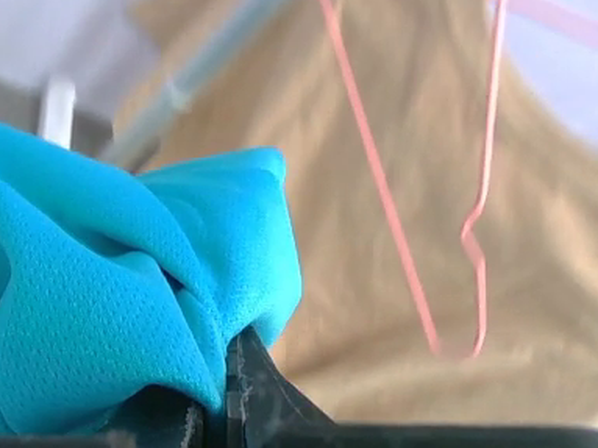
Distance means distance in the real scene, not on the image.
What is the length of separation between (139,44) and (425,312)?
15.01 inches

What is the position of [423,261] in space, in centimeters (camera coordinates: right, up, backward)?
(9.9, -3.1, -50.3)

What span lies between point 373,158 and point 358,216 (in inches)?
2.12

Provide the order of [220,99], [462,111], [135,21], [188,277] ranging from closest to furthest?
[188,277]
[462,111]
[220,99]
[135,21]

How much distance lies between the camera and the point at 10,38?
0.589 m

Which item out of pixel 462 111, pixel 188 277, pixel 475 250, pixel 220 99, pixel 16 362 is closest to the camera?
pixel 16 362

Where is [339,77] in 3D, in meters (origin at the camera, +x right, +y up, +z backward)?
(0.030, 0.110, -0.473)

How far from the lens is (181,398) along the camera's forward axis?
92 millimetres

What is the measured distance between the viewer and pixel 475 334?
48.9 cm

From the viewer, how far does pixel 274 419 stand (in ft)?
0.282

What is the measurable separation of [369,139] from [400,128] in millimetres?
27

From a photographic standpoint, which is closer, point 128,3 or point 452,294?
point 452,294

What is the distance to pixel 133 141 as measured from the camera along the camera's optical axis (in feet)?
1.447

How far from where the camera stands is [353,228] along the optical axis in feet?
1.711

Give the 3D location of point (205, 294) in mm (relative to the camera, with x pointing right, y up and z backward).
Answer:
(-18, -13, -115)

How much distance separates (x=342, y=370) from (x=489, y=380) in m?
0.125

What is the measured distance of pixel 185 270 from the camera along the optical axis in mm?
113

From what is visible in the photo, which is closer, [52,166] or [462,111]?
[52,166]

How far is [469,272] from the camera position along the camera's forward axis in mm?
486

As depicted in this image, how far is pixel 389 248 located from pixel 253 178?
363 mm

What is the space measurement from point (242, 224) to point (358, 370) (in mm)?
426

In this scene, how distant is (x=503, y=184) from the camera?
44.1 centimetres

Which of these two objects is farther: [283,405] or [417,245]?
[417,245]
